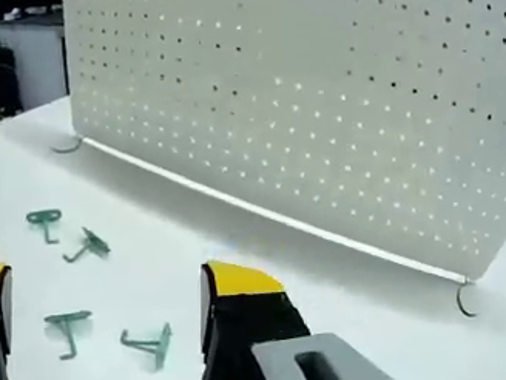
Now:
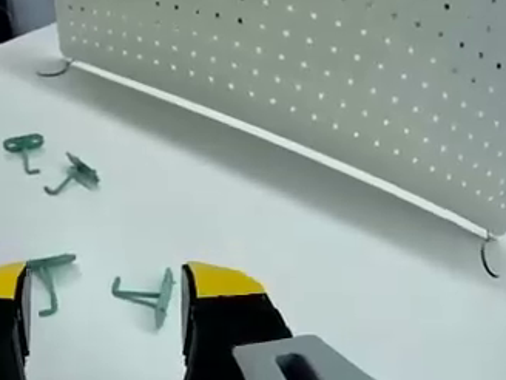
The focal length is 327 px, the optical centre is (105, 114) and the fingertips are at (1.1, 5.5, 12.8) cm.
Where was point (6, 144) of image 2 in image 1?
[29, 216]
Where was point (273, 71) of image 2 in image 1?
[263, 153]
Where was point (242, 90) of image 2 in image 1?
[235, 171]
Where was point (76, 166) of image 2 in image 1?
[90, 238]
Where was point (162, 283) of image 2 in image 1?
[162, 333]
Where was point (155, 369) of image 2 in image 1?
out of view
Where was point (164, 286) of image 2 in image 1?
[163, 335]
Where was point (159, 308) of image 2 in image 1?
[159, 353]
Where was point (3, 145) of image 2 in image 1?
[26, 218]
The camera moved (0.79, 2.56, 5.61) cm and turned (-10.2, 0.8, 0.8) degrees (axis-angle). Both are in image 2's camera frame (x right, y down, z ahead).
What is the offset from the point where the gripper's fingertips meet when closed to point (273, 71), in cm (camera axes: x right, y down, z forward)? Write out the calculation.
Same point in image 1: (263, 153)
Lens distortion: too large to triangulate
Depth: about 30.2 cm
Right of the camera: about 17.3 cm
Down from the camera: about -4.4 cm
Offset = (right, down, depth) - fingertips = (17.3, -4.4, 30.2) - (1.1, 5.5, 12.8) = (16.2, -9.9, 17.4) cm
Would the fingertips close on that exact spot? no
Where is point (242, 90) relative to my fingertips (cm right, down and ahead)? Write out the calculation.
Same point in image 1: (235, 171)
Lens distortion: too large to triangulate
Depth: about 33.9 cm
Right of the camera: about 15.3 cm
Down from the camera: about -2.7 cm
Offset = (right, down, depth) - fingertips = (15.3, -2.7, 33.9) - (1.1, 5.5, 12.8) = (14.2, -8.2, 21.1) cm
Would the fingertips close on that exact spot? no
